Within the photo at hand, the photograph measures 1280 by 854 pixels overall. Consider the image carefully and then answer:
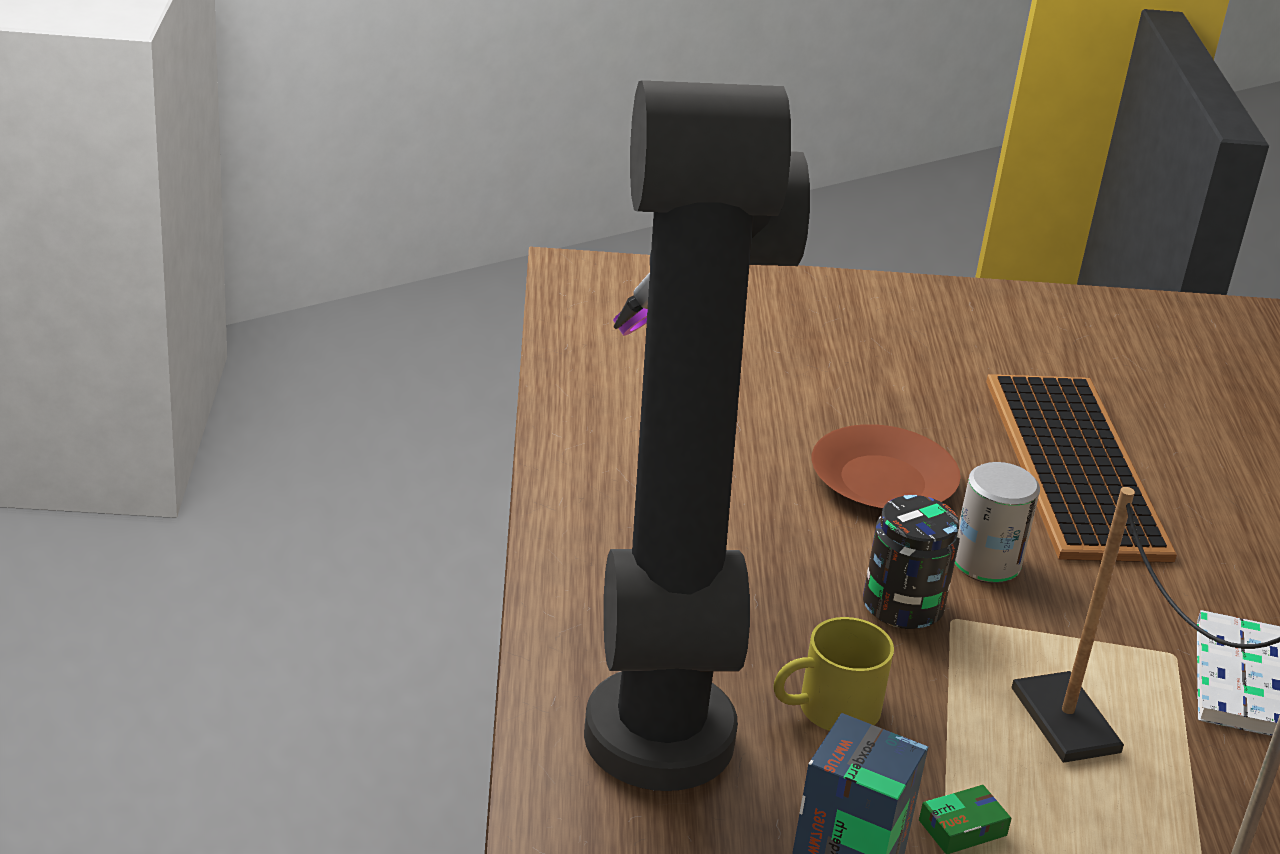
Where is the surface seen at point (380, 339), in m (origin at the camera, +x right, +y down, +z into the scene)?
(-0.548, -0.185, 4.155)

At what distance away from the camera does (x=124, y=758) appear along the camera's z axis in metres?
3.053

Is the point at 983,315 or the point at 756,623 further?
the point at 983,315

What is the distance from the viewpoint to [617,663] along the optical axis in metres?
1.708

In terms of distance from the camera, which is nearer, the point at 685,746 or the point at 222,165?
the point at 685,746

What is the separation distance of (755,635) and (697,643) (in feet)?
0.918

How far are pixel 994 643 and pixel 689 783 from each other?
0.398m

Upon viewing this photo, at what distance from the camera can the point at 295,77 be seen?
3.939 metres

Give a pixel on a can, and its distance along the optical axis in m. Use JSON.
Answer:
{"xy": [996, 521], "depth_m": 2.030}

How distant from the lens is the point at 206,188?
12.003ft

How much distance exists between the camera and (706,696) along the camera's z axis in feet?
5.824

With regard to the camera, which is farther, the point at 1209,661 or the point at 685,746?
the point at 1209,661

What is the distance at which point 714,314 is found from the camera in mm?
1612

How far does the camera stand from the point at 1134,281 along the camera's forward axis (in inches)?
130.84

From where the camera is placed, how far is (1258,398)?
244.4 cm

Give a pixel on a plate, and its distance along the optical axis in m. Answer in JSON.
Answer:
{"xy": [884, 464], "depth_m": 2.241}

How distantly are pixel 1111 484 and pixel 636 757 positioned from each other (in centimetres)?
74.8

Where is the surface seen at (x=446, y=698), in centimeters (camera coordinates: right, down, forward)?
(-31.8, 44.6, 323.2)

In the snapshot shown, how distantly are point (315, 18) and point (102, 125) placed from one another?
84.9 cm
